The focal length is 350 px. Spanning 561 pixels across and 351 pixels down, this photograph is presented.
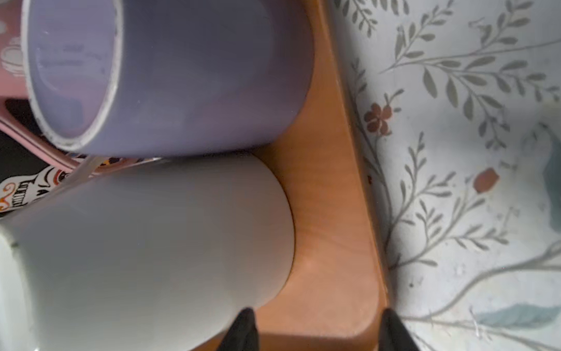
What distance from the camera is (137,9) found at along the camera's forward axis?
10.4cm

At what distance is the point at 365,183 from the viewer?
148 millimetres

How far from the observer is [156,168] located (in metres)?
0.153

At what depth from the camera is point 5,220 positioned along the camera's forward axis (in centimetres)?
12.5

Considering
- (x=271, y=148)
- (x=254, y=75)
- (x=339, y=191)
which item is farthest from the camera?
(x=271, y=148)

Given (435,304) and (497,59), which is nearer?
(497,59)

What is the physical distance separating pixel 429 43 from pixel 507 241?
75 millimetres

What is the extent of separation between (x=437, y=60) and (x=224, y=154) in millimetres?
108

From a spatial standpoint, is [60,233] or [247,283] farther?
[247,283]

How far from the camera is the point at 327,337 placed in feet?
0.577

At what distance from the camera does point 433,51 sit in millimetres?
127

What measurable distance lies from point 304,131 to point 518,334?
0.113 meters

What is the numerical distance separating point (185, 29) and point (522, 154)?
12.2 centimetres

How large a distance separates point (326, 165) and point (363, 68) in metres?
0.045

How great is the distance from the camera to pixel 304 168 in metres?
0.170

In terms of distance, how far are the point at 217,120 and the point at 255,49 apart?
0.099 feet

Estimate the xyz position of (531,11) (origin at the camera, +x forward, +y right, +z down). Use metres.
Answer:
(0.104, 0.086, -0.052)

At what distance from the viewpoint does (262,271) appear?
0.546 feet

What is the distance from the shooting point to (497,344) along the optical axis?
12.8 cm

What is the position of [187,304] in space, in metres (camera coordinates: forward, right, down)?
(0.141, -0.033, 0.044)

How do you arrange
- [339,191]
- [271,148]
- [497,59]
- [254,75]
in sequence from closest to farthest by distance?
[497,59], [254,75], [339,191], [271,148]

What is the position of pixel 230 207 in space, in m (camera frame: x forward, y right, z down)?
(0.156, -0.021, 0.012)

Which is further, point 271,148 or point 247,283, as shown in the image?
point 271,148
